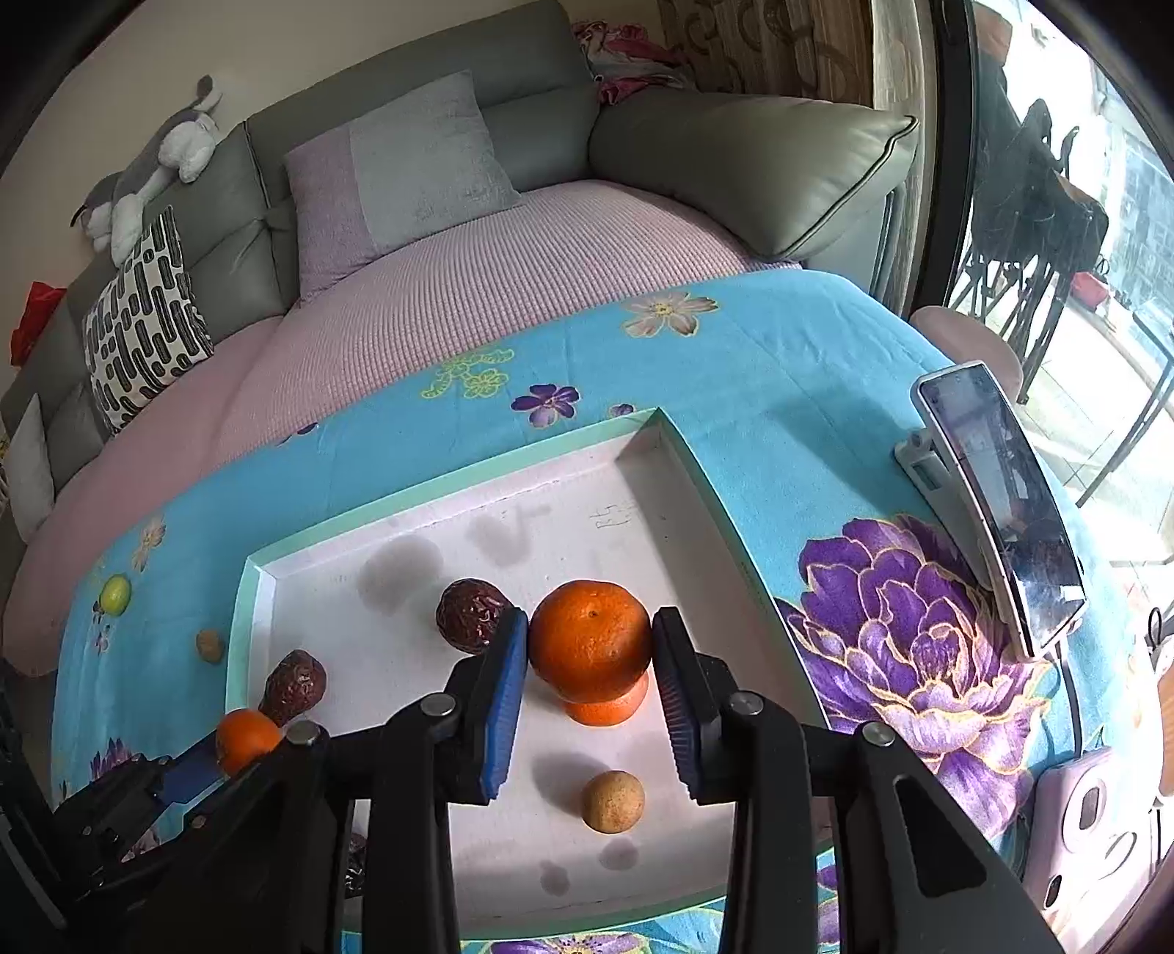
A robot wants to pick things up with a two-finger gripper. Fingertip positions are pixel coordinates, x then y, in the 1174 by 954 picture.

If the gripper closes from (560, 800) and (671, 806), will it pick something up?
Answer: Yes

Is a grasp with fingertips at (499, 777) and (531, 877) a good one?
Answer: No

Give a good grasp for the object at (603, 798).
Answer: [[594, 751], [637, 851]]

